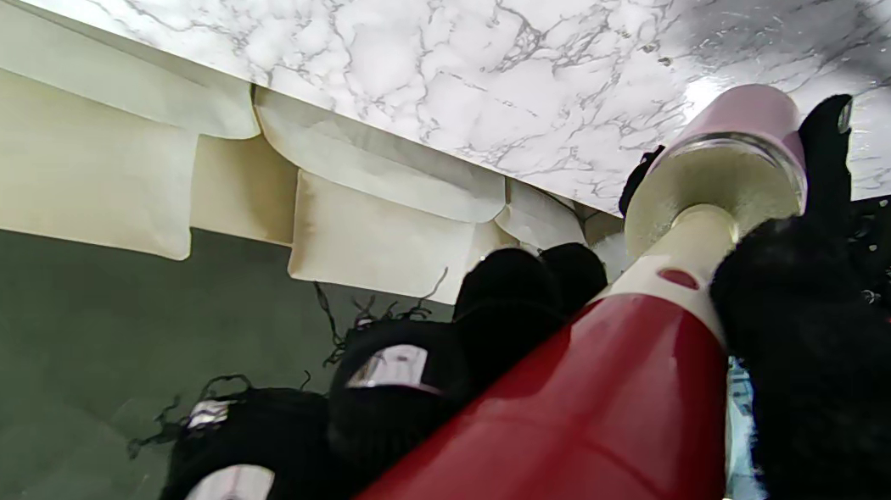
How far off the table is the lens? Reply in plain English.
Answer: The lens's height over the table is 24.4 centimetres.
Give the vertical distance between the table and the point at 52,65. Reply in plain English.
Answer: Relative to the table, the height of the point at 52,65 is 0.0 centimetres.
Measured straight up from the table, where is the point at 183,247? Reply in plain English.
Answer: The point at 183,247 is 15.0 centimetres above the table.
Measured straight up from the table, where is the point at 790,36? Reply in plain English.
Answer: Measured up from the table, the point at 790,36 is at 0.0 centimetres.
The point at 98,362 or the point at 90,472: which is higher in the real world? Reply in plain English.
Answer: The one that's higher is the point at 90,472.
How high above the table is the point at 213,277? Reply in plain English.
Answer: Measured up from the table, the point at 213,277 is at 17.9 centimetres.
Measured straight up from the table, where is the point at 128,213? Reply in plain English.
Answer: Measured up from the table, the point at 128,213 is at 12.4 centimetres.
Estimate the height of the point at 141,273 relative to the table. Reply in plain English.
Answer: The point at 141,273 is 18.4 centimetres above the table.
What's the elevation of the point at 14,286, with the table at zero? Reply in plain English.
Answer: Relative to the table, the height of the point at 14,286 is 21.0 centimetres.
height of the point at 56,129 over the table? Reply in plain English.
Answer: Relative to the table, the height of the point at 56,129 is 5.5 centimetres.
